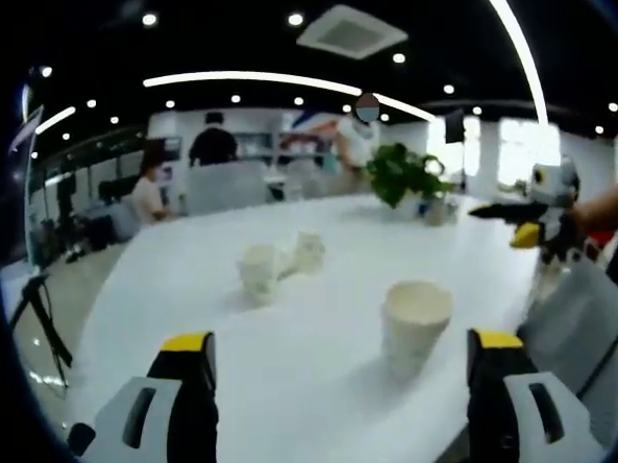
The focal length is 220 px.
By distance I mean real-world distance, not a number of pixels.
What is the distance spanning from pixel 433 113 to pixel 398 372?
20.350 feet

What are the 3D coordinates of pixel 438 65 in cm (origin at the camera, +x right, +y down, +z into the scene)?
(209.7, -293.3, 253.7)

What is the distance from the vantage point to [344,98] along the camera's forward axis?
537.9cm

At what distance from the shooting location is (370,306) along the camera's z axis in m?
0.339

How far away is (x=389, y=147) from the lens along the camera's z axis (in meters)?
0.856

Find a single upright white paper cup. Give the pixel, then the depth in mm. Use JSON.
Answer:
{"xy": [414, 324], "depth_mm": 160}

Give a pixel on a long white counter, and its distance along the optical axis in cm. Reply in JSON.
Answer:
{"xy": [167, 296], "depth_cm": 36.7}

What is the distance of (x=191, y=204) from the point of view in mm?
1046

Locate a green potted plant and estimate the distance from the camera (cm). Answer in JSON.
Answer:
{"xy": [404, 173], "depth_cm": 74.2}

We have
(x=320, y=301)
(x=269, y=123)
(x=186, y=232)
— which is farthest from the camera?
(x=269, y=123)

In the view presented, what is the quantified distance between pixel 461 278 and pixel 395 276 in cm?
15.0

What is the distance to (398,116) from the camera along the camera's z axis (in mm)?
5323

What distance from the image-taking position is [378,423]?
0.475 ft

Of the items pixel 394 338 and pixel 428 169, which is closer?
pixel 394 338

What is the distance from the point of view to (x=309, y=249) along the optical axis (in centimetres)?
45.0

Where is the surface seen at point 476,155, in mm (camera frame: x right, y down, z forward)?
(3850, -1840, 3888)

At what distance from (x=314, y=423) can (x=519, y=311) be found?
0.387 metres

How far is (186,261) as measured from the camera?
52.7 cm

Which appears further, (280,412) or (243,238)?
(243,238)

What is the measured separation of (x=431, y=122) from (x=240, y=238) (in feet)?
19.261
